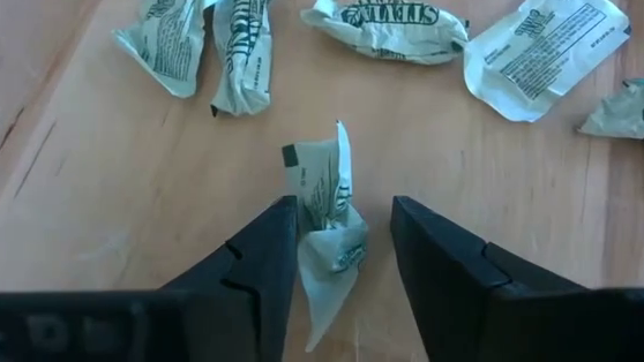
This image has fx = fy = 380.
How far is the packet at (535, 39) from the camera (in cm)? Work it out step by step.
Physical size ~ 3.0 cm
Edges: (512, 14), (575, 84)
Apparent size = sqrt((575 - 512)**2 + (84 - 14)**2) = 94 px
Depth = focal length * physical size / apparent size = 380 * 3.0 / 94 = 12.1 cm
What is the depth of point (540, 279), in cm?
6.4
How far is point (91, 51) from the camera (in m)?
0.126
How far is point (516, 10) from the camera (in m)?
0.125
